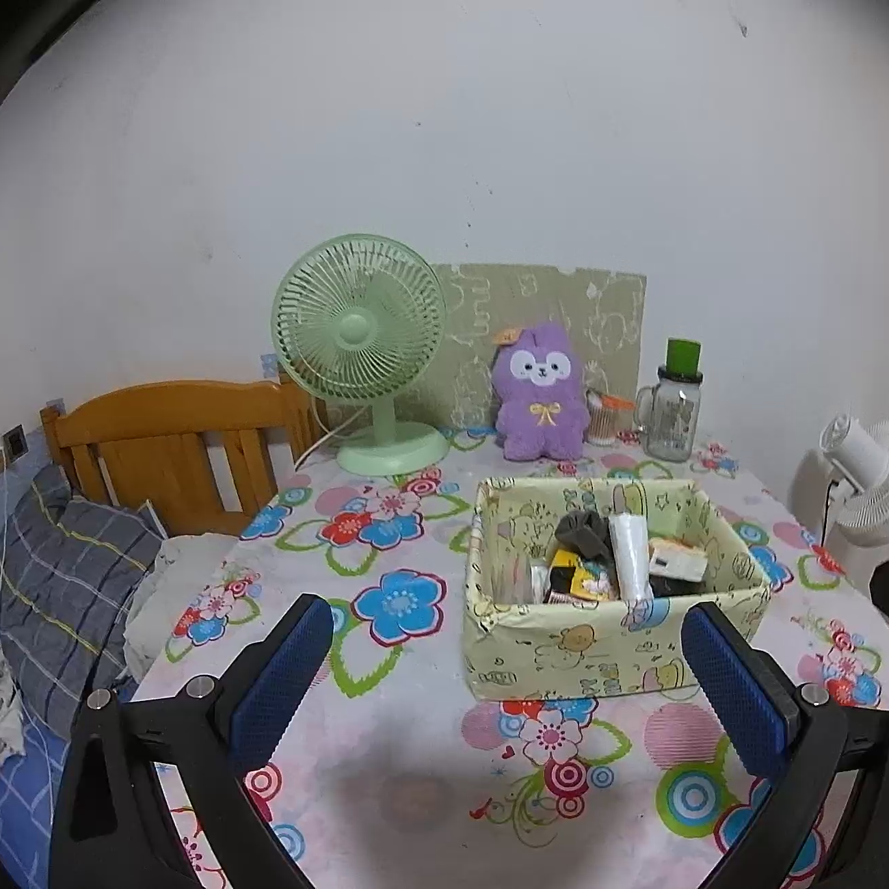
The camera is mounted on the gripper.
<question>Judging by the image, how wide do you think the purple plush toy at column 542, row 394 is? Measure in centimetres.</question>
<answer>Maybe 13.1 cm.</answer>
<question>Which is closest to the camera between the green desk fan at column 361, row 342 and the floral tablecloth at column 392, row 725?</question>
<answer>The floral tablecloth, I think.</answer>
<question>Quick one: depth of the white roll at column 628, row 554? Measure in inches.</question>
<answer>It's 11.1 in away.</answer>
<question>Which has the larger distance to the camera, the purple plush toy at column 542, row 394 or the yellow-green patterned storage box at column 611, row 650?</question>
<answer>The purple plush toy is more distant.</answer>
